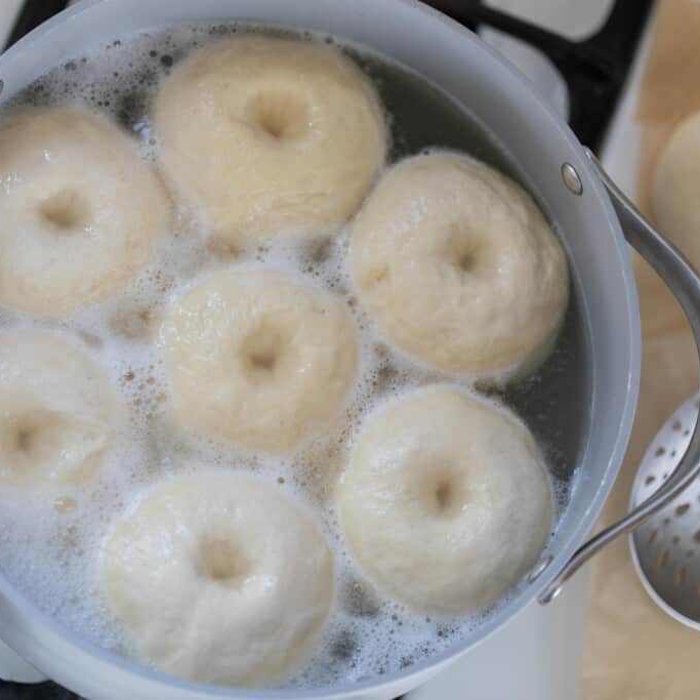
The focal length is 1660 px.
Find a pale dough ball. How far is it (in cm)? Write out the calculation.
Location: (220, 579)
Edges: (109, 537), (323, 619)
Size in the image = sqrt((323 - 109)**2 + (619 - 537)**2) = 229 px
Actual size ~ 9.2 cm
Distance = focal length * actual size / size in the image = 1660 * 9.2 / 229 = 66.7 cm
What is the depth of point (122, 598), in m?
0.664
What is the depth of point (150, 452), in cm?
69.6
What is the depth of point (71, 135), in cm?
71.0
